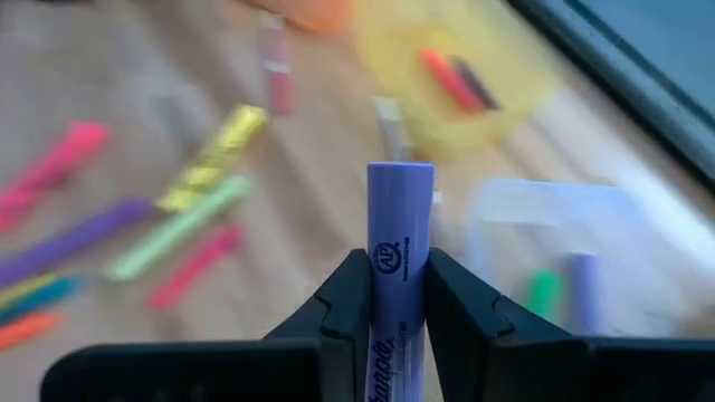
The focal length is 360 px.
Query: Camera-to-purple marker at (x=399, y=257) range?
[1] 29mm
[2] 89mm
[3] 157mm
[4] 51mm
Result: 2
Query: Please report the distance between the lens and point (x=103, y=242).
[1] 295mm
[2] 155mm
Result: 1
Query: Does point (x=89, y=247) sit beyond the 200mm mark from the camera?
[1] Yes
[2] No
Result: 1
Query: Range to point (x=9, y=183)?
[1] 311mm
[2] 194mm
[3] 121mm
[4] 75mm
Result: 1
Query: Estimate the distance from the camera to point (x=275, y=220).
[1] 886mm
[2] 1496mm
[3] 311mm
[4] 525mm
Result: 3
